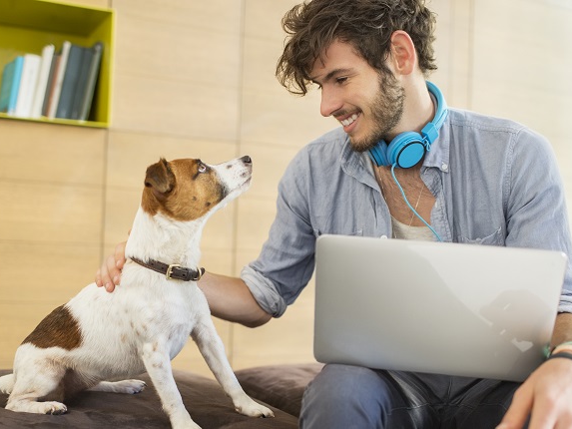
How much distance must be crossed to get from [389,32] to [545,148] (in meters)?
0.49

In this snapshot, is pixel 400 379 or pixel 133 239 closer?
pixel 400 379

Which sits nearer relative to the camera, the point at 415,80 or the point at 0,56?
the point at 415,80

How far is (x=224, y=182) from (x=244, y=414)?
1.91 feet

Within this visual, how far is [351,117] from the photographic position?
1.81m

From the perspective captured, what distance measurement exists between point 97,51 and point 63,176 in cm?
63

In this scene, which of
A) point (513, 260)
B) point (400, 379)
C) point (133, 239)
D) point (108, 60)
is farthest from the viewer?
point (108, 60)

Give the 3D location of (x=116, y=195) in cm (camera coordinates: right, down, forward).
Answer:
(-83, -10, 343)

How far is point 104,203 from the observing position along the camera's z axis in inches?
134

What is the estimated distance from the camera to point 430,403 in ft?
4.75

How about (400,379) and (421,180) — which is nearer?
(400,379)

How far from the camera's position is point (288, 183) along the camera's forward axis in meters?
1.93

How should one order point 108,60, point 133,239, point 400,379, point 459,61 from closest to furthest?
point 400,379, point 133,239, point 108,60, point 459,61

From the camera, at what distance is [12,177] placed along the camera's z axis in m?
3.23

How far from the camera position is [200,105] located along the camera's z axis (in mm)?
3634

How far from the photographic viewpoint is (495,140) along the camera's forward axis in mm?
1728

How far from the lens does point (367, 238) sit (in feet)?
3.89

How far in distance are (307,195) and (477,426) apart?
0.77m

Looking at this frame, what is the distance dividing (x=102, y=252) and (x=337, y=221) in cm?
187

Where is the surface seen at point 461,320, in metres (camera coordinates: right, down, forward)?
(0.29, 0.18, 1.16)

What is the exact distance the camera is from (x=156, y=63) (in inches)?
139

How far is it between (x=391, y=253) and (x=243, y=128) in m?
2.66

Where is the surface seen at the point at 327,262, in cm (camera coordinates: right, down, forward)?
(7, 8, 121)
